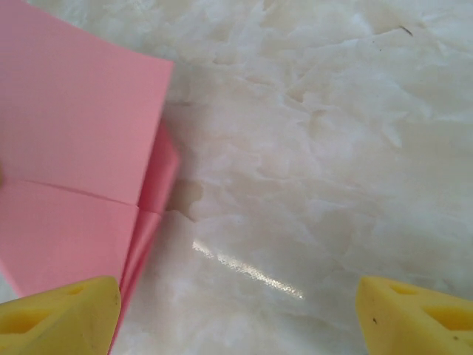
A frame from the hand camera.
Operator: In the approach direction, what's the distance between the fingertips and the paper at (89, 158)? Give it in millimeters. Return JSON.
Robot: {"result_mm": 73}
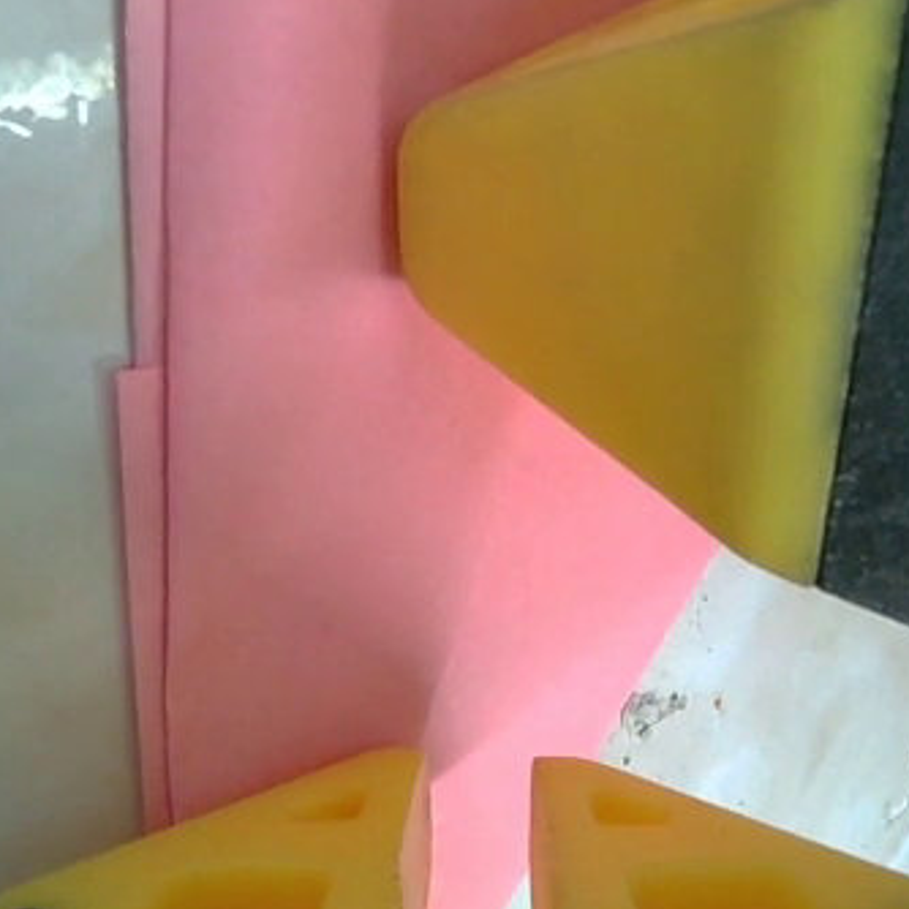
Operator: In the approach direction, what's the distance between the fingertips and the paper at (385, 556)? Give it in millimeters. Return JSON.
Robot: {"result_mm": 8}
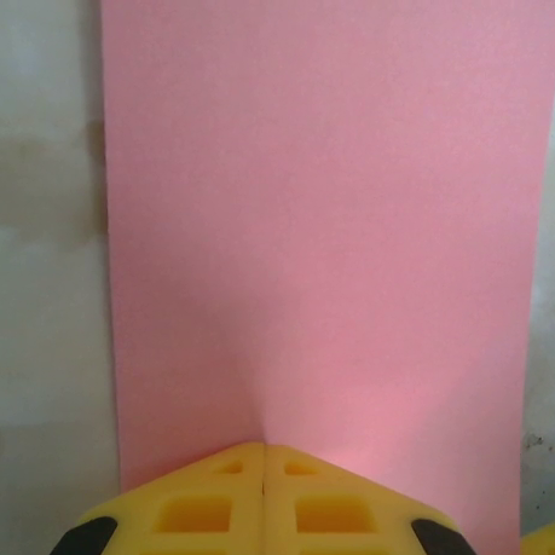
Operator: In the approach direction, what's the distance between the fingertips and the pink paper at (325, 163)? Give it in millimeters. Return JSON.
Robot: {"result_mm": 13}
